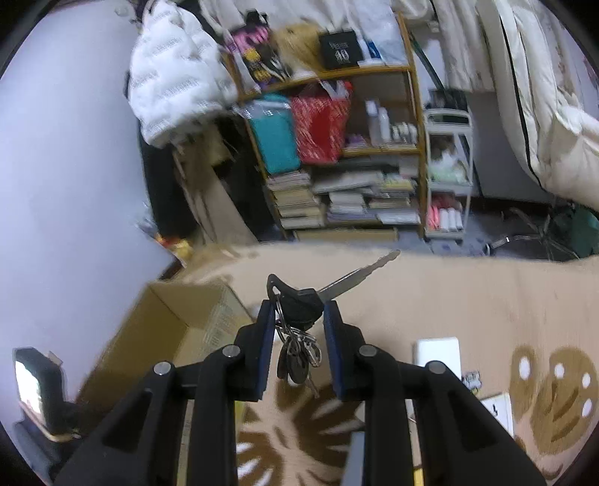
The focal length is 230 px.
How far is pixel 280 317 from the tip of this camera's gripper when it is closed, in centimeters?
1.4

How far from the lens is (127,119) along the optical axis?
776mm

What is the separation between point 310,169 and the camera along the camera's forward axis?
93.6cm

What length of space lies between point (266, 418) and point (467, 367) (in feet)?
0.758

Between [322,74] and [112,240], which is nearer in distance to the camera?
[322,74]

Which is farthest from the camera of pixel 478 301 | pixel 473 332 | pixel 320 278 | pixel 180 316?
pixel 320 278

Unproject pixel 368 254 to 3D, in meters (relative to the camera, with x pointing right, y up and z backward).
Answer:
(0.117, -0.011, -0.381)

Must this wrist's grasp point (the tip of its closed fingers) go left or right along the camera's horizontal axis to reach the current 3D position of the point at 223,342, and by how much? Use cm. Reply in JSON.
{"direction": "left", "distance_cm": 7.2}

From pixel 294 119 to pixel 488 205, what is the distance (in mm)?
1098

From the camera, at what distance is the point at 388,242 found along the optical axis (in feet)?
3.307

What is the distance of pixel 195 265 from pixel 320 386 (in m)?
0.406

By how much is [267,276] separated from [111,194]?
0.968 m

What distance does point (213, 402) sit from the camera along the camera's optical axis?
0.171ft

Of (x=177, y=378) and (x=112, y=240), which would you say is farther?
(x=112, y=240)

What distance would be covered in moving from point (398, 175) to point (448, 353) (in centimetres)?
86.2

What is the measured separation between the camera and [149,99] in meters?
0.501

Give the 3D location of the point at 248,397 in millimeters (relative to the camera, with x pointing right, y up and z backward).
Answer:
(-17, -50, -64)

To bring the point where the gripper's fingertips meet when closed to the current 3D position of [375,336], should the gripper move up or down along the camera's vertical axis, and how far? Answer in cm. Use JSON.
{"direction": "down", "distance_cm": 7.0}

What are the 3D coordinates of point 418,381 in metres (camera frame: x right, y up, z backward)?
(0.043, -0.048, -0.064)

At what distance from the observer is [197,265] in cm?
49.8

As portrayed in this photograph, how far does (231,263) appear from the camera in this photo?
18.19 inches

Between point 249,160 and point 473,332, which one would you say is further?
point 249,160

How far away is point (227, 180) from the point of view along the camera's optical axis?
1.005 meters

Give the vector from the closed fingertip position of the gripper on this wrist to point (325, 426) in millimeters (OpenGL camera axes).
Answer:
(26, -145, -53)

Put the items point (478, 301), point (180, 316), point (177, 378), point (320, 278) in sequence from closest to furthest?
1. point (177, 378)
2. point (478, 301)
3. point (180, 316)
4. point (320, 278)

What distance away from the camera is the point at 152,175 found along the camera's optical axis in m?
0.803

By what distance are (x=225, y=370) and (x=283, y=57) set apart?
3.341 feet
